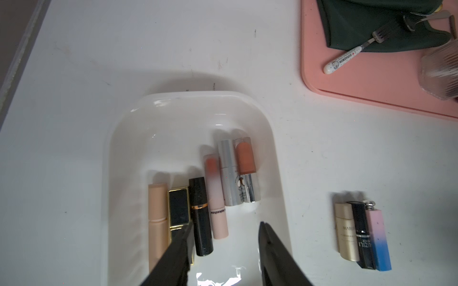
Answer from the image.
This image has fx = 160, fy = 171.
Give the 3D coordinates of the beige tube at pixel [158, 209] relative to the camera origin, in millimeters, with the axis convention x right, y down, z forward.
[-74, 71, 176]

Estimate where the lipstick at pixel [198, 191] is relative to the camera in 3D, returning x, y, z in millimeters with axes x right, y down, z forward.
[-32, 56, 186]

